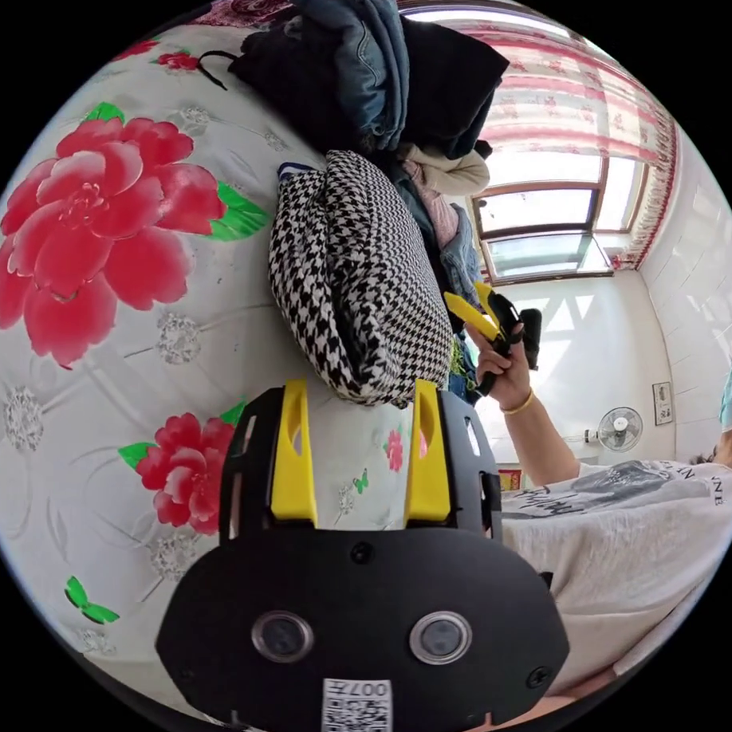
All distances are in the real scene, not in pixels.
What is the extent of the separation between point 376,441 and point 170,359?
25.0cm

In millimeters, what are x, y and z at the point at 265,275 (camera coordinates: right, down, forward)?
(-85, -78, 174)

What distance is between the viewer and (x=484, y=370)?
1.141 feet

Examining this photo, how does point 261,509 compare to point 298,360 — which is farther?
point 298,360

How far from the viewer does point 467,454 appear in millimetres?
77

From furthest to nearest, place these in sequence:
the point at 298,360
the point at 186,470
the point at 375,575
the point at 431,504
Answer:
the point at 298,360 > the point at 186,470 > the point at 431,504 > the point at 375,575

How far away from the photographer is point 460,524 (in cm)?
5.4

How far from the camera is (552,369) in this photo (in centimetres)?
167.9

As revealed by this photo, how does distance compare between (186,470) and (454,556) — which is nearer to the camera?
(454,556)

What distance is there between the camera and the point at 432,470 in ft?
0.23

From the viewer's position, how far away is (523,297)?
1.86 metres

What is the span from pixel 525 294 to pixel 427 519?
250.4 cm

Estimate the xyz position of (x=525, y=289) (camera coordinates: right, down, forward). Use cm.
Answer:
(158.6, -78.3, 184.9)

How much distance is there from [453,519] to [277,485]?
5.8cm

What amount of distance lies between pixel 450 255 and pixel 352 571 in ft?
2.07

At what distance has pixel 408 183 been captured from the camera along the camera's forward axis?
0.38 meters

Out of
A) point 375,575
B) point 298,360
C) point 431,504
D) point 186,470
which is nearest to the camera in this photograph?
point 375,575

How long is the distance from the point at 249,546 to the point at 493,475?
0.08 m

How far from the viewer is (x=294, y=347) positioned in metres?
0.19

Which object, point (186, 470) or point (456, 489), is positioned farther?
point (186, 470)

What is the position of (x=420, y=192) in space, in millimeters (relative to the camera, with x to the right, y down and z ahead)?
(117, -378, 398)

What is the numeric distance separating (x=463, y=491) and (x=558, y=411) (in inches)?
92.18

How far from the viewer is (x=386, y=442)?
31.1 centimetres
